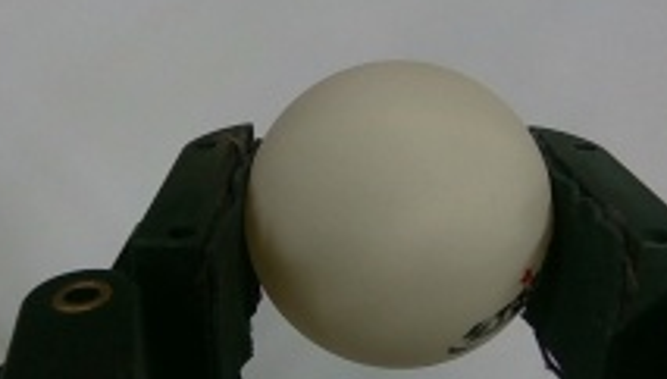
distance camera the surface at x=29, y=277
251 mm
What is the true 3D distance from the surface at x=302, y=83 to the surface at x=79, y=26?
105 mm
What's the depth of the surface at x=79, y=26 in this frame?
298 mm
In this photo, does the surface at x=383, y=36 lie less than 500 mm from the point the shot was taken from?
yes
